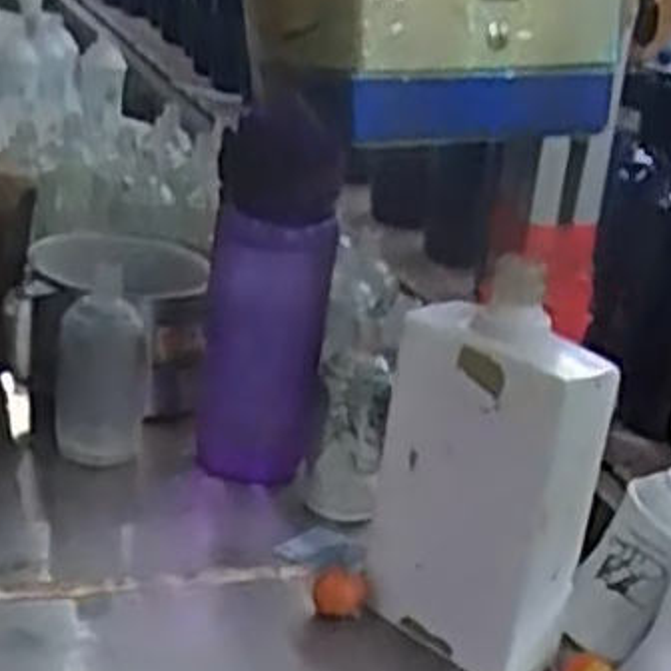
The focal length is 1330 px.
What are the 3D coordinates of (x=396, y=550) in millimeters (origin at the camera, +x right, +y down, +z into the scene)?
(32, 113, 690)

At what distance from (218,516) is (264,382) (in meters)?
0.097

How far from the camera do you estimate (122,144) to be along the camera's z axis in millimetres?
1135

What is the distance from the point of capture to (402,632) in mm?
699

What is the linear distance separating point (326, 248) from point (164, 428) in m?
0.178

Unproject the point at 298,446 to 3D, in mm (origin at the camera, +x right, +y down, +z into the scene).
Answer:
(-24, 72, 850)

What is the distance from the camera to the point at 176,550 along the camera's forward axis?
31.61 inches

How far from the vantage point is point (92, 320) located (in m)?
0.818

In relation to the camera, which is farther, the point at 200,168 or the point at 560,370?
the point at 200,168

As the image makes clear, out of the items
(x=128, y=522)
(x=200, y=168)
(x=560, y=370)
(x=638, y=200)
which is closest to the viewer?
(x=560, y=370)

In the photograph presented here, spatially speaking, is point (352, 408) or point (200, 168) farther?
point (200, 168)

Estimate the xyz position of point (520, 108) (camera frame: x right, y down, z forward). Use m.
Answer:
(0.087, -0.106, 0.631)

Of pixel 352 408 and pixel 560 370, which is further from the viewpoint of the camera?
pixel 352 408

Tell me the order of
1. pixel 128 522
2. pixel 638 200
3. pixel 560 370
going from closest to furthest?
pixel 560 370, pixel 128 522, pixel 638 200

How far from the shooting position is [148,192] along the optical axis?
3.620ft

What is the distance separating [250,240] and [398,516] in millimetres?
213

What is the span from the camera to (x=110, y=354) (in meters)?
0.823

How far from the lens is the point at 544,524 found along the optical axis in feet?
2.086

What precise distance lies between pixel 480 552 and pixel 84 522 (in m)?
0.283

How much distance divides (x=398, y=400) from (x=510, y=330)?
76mm

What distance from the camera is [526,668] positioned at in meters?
0.666

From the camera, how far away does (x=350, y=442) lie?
83.6 cm

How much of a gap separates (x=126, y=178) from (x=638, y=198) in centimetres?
40.7
